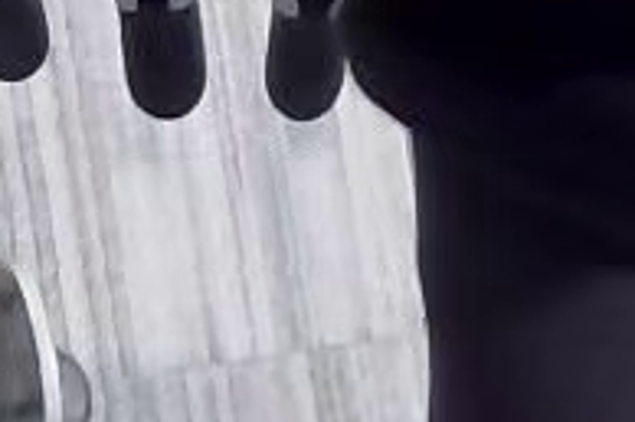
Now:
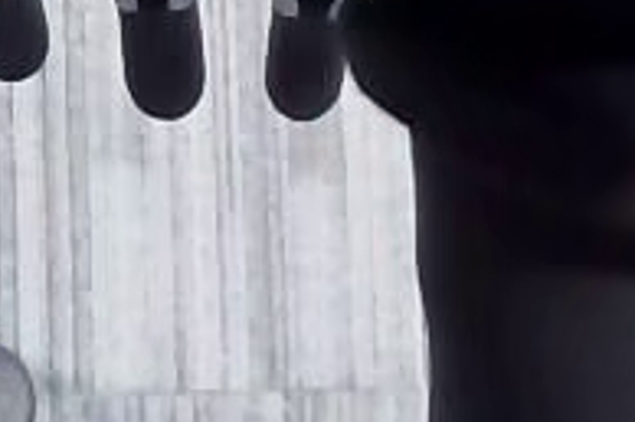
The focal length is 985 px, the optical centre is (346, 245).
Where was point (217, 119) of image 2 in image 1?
[218, 107]
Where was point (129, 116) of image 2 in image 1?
[135, 113]
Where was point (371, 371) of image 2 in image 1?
[386, 322]
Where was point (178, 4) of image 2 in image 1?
on the gripper
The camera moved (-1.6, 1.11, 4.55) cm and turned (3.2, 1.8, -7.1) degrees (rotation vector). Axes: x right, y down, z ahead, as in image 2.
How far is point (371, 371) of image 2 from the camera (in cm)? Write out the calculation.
In image 1: (386, 322)
Lens distortion: small
Corrected for the turn = (386, 322) rotated by (-3.2, -1.8, 7.1) degrees = (342, 380)
Shift in x = 342 - 371 = -29 px
Pixels from centre = 342 - 346 = -4 px
Depth = (focal length × move right - pixels from centre × move ahead) / shift = (985 × (-1.6) - (-4) × 4.55) / (-29) = (-1576 - (-18.2)) / (-29) = -1557.8 / (-29) = 53.7 cm
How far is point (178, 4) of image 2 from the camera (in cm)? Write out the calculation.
In image 1: it moves with the camera, so can't triangulate
Estimated depth ≈ 16.9 cm
